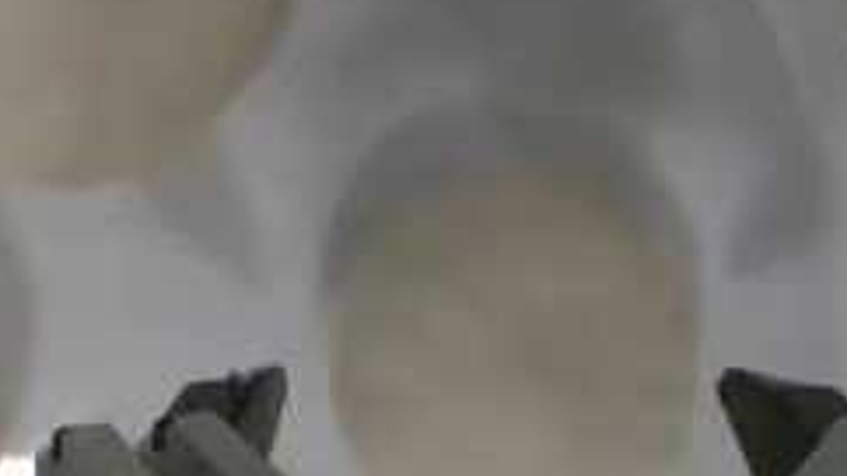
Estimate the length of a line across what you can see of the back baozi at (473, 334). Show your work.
Physical size ≈ 8.4 cm
Edge pixels: (337, 334), (694, 334)
Size in the image = 694 − 337 = 357 px
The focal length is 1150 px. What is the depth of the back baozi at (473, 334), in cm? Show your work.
Distance = focal length × physical size / size in the image = 1150 × 8.4 / 357 = 27.1 cm
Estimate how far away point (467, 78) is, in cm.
26.1
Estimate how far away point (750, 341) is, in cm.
27.1
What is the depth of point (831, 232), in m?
0.277
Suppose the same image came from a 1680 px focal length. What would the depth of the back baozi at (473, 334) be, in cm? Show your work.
Distance = focal length × physical size / size in the image = 1680 × 8.4 / 357 = 39.5 cm
